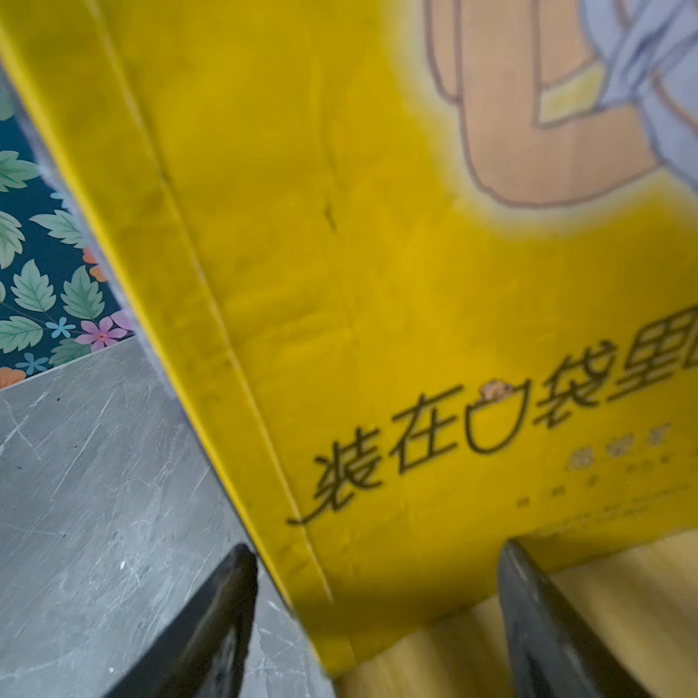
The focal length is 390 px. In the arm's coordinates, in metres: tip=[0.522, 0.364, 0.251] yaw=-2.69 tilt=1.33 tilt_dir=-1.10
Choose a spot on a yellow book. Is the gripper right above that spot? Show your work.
Yellow book: pixel (391, 272)
Spot straight below the gripper: (367, 560)
Gap right in the picture ≈ 0.008 m
Gap up in the picture ≈ 0.006 m
Picture right, in the arm's axes = (cos(yaw), sin(yaw)) = (cos(-2.69), sin(-2.69)) = (-0.900, -0.436)
Picture up, in the arm's axes = (-sin(yaw), cos(yaw)) = (0.436, -0.900)
Move = gap right · picture right + gap up · picture up = 0.008 · (-0.900, -0.436) + 0.006 · (0.436, -0.900) = (-0.005, -0.009) m
Goal = tip + move = (0.522, 0.364) + (-0.005, -0.009) = (0.517, 0.355) m
Distance to move = √((-0.005)² + (-0.009)²) = 0.010 m
Lined up (within 0.02 m)? 0.010 < 0.02, so yes
